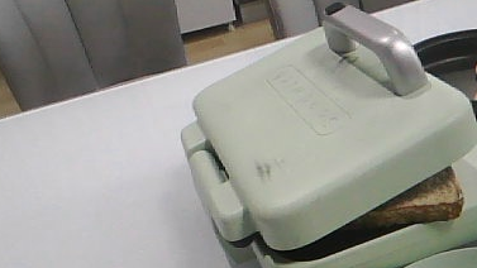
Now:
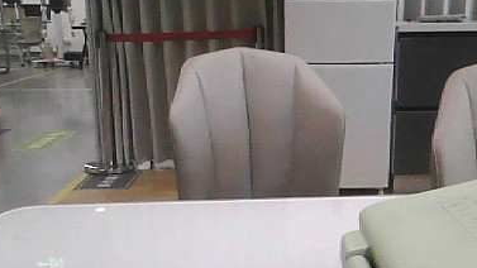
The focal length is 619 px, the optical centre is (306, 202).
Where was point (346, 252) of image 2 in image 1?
[187, 149]
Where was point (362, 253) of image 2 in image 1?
[202, 147]
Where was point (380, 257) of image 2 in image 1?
[218, 150]
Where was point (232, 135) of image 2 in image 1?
[47, 9]
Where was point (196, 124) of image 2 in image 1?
[2, 7]
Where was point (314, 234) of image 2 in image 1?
[160, 119]
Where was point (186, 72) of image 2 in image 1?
out of view
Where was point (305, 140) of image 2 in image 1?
out of view
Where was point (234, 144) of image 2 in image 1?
[54, 20]
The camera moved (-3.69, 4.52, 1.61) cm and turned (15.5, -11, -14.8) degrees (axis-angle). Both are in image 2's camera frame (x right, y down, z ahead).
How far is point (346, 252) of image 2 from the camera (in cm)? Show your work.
In image 1: (187, 149)
Lens distortion: small
Without the rotation = (187, 149) rotated by (-15.5, 11, 14.8) degrees = (302, 303)
Parallax in y = 303 − 252 = 51 px
Pixels from centre = 303 − 202 = 101 px
Depth = (focal length × move down − pixels from centre × move ahead) ÷ parallax = (619 × 4.52 − 101 × 1.61) ÷ 51 = (2797.88 − 162.61) ÷ 51 = 2635.27 ÷ 51 = 51.7 cm
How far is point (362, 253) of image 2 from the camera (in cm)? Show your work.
In image 1: (202, 147)
Lens distortion: small
Without the rotation = (202, 147) rotated by (-15.5, 11, 14.8) degrees = (317, 305)
Parallax in y = 305 − 253 = 52 px
Pixels from centre = 305 − 202 = 103 px
Depth = (focal length × move down − pixels from centre × move ahead) ÷ parallax = (619 × 4.52 − 103 × 1.61) ÷ 52 = (2797.88 − 165.83) ÷ 52 = 2632.05 ÷ 52 = 50.6 cm
